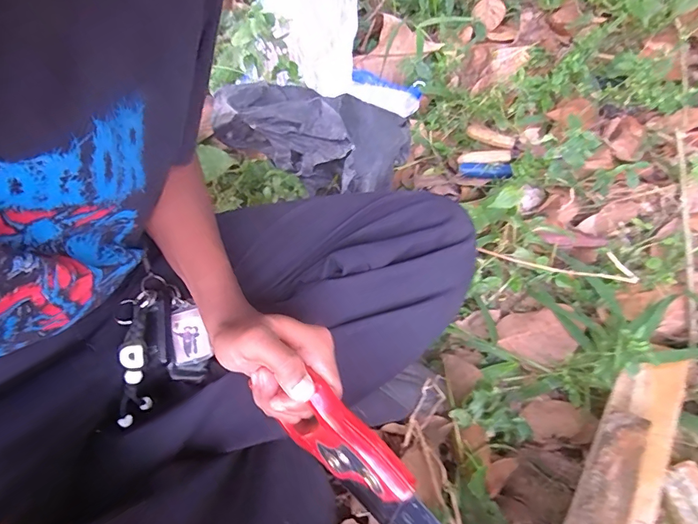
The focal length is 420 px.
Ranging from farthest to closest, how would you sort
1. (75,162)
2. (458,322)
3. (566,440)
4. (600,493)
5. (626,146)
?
(626,146) → (458,322) → (566,440) → (600,493) → (75,162)

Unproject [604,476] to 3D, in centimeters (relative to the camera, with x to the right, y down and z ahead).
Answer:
(22.4, 18.8, 36.7)

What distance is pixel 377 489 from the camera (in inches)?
10.70

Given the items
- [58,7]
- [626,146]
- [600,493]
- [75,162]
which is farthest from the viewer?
[626,146]

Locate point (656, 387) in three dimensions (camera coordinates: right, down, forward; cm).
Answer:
(34.3, 13.9, 46.7)

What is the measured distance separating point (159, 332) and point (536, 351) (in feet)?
1.404

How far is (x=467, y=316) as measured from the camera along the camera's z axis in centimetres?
56.3

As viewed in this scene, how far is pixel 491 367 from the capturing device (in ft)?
1.665

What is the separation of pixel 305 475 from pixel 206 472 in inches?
3.91

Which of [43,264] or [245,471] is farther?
[245,471]

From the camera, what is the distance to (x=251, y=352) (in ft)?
0.915

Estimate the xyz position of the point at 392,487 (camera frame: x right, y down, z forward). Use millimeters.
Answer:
(27, 142, 264)

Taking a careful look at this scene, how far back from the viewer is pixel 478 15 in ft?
3.099

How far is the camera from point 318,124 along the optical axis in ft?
1.868

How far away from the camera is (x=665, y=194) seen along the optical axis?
633 mm

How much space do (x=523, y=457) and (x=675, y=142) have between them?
1.766 feet

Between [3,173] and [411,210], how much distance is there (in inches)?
12.27

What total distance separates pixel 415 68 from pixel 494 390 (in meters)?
0.623

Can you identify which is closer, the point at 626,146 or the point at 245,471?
the point at 245,471

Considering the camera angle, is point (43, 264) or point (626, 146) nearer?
point (43, 264)

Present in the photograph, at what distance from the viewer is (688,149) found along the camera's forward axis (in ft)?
2.082

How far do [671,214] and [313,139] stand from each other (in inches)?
21.07

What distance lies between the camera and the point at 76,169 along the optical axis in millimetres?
234
